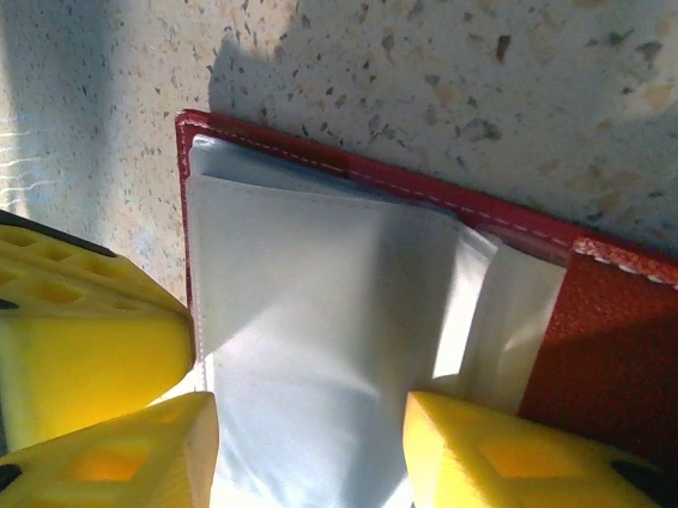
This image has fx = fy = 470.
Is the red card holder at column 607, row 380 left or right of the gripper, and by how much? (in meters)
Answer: right 0.042
